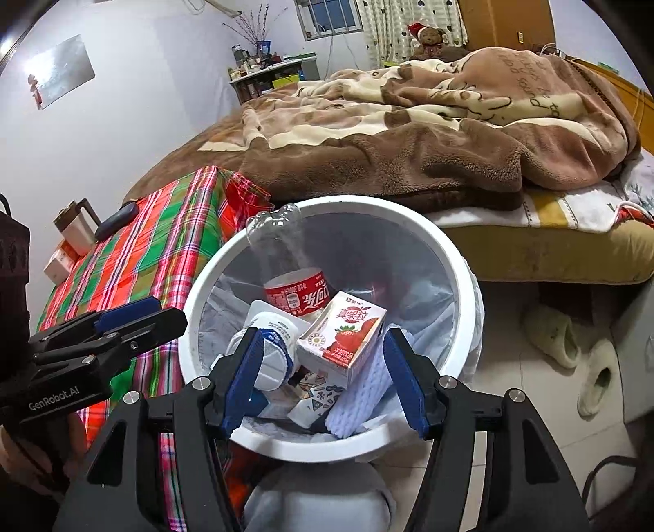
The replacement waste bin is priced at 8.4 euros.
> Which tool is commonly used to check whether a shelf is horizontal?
A spirit level
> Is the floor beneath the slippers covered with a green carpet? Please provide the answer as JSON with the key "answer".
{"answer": "no"}
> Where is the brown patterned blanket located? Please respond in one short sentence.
The brown patterned blanket is on the bed.
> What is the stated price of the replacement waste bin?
8.4 euros
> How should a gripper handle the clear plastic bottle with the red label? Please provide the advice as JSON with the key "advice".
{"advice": "Grip the bottle gently around its body, as thin plastic can crush under excessive force."}
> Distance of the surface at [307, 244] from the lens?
28.6 centimetres
